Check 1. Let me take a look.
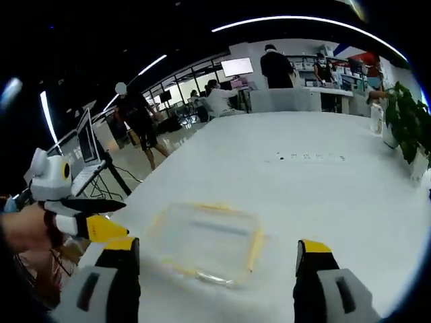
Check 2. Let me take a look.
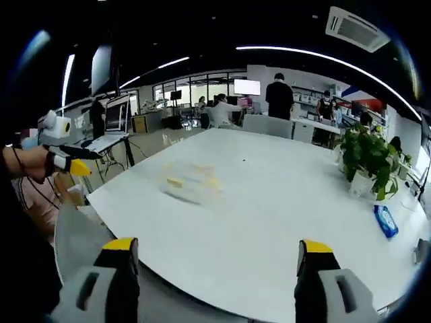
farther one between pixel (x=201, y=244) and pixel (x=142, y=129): Pixel (x=142, y=129)
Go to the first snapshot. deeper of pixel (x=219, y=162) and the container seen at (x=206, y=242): Pixel (x=219, y=162)
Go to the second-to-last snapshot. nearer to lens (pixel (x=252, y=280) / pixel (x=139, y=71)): Pixel (x=252, y=280)
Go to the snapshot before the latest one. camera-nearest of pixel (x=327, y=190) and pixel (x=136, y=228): Pixel (x=327, y=190)
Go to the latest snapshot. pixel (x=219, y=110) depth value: 240.8 cm
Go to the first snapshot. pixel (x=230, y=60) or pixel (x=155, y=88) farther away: Pixel (x=155, y=88)
